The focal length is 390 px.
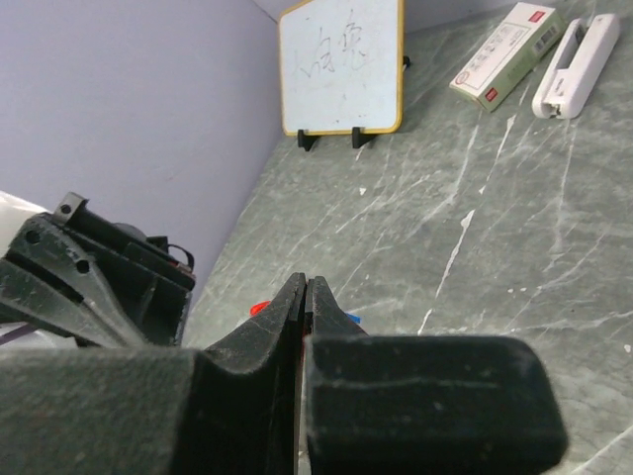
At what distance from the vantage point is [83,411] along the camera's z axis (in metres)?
0.030

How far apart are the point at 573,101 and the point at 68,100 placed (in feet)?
2.293

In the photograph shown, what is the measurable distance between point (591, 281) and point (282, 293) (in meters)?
0.293

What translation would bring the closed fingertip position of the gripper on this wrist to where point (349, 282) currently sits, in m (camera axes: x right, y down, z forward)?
(0.036, 0.044, 0.346)

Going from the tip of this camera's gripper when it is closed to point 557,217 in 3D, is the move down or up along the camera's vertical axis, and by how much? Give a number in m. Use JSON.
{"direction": "up", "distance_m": 0.032}

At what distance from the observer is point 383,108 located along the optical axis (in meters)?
0.527

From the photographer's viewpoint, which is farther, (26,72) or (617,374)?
(26,72)

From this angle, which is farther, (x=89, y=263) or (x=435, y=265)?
(x=435, y=265)

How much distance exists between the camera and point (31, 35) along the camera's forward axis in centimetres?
57.8

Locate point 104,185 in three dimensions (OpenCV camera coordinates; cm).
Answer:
(-38.1, -8.5, 67.0)

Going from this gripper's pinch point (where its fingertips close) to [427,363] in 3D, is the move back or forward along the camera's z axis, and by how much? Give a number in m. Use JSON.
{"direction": "back", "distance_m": 0.116}

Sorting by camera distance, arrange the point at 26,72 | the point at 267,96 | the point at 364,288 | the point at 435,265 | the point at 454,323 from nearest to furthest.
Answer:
the point at 454,323
the point at 435,265
the point at 364,288
the point at 26,72
the point at 267,96

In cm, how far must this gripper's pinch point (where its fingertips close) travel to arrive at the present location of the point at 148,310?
13.0

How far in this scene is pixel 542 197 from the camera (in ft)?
1.185

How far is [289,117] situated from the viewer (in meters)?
0.715

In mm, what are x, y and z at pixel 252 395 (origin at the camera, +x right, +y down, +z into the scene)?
(-8, 19, 45)

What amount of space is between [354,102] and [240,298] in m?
0.369

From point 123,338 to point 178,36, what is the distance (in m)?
0.668

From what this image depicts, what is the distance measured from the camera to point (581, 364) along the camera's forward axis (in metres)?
0.287

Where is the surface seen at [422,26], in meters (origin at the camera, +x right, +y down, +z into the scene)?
(0.159, -0.336, 0.622)

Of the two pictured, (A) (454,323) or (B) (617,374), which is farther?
(A) (454,323)

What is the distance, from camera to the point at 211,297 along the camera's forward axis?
2.442 ft

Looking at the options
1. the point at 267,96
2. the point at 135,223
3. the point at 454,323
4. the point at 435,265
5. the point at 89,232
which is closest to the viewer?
the point at 89,232

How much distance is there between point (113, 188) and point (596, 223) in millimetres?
701

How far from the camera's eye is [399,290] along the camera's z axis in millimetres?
435

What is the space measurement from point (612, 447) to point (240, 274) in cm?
56.1

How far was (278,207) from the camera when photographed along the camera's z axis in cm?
70.1
